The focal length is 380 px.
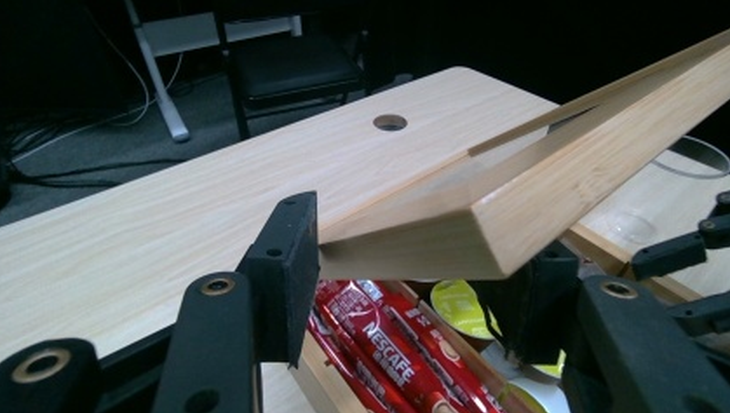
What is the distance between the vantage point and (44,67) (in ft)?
4.759

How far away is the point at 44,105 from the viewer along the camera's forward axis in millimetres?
1587

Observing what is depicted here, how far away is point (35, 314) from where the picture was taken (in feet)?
1.043

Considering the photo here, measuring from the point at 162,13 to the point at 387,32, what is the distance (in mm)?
1099

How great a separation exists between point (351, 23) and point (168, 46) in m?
0.910

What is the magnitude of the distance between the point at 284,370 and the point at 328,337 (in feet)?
0.244

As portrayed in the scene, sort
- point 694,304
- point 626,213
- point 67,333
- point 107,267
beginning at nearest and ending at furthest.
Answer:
1. point 694,304
2. point 67,333
3. point 107,267
4. point 626,213

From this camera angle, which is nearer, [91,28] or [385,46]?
[91,28]

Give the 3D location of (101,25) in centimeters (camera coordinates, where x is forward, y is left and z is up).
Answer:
(168.6, 118.5, 81.6)

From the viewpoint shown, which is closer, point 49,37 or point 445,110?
point 445,110

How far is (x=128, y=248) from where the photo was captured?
37.3 centimetres

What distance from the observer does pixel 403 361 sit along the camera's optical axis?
0.678 feet

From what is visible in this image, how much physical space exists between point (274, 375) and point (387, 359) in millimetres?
114

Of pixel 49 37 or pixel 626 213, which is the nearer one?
pixel 626 213

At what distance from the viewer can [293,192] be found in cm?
43.8

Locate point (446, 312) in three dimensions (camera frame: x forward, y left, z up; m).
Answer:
(0.235, -0.051, -0.066)

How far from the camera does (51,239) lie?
382mm

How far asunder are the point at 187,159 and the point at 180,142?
0.156m

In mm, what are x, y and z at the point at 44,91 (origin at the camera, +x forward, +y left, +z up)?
(1533, 1312, 471)

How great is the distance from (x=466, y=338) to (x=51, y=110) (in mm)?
2039

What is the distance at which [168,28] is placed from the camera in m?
1.742

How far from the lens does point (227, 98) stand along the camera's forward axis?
2.009 metres

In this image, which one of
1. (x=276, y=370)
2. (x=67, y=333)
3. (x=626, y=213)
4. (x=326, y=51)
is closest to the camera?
(x=276, y=370)
